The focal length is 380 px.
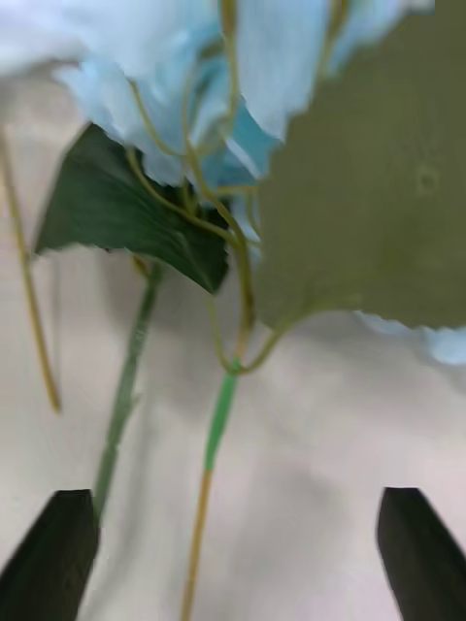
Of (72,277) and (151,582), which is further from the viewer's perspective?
(72,277)

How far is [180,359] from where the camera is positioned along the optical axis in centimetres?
15.6

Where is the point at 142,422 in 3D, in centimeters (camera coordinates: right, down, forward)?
(-3.5, 4.5, 15.5)

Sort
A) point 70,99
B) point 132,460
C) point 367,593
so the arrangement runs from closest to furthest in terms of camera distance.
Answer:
point 367,593 → point 132,460 → point 70,99

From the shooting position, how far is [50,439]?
16.6 centimetres

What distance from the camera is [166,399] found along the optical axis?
0.154m

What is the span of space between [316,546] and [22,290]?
0.564ft

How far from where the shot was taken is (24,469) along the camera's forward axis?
0.545 feet

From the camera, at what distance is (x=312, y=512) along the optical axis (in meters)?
0.129

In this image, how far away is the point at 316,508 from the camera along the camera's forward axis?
12.9 cm

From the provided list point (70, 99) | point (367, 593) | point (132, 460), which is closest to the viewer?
point (367, 593)

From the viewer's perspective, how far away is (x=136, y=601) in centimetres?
14.0

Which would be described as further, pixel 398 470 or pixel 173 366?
pixel 173 366

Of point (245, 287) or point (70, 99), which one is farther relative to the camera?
point (70, 99)

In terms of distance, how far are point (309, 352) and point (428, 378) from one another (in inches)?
1.60

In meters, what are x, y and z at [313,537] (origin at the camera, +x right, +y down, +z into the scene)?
(0.029, 0.076, 0.127)

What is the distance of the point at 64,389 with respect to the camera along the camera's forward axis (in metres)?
0.169

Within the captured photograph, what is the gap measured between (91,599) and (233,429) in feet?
0.281

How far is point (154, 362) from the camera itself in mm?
159

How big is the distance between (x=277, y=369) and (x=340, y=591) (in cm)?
7.4

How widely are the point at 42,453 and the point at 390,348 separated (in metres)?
0.150

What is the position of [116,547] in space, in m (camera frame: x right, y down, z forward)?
(-0.043, 0.091, 0.146)

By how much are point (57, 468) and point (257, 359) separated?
0.098m
